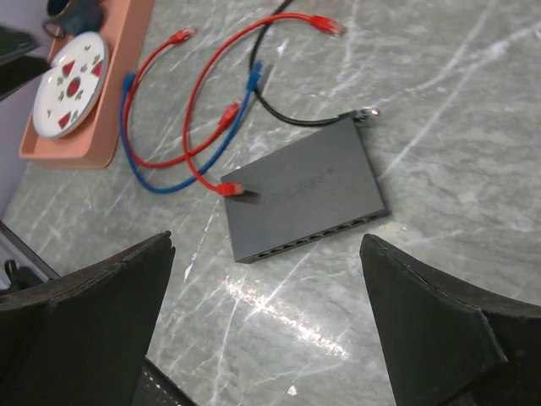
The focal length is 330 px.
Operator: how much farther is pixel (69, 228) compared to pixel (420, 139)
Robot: 23.3 cm
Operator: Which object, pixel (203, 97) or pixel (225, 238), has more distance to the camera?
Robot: Pixel (203, 97)
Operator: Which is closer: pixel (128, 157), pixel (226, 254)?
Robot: Pixel (226, 254)
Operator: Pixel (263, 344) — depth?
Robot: 33.3 cm
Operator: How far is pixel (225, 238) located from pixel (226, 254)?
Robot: 1.8 cm
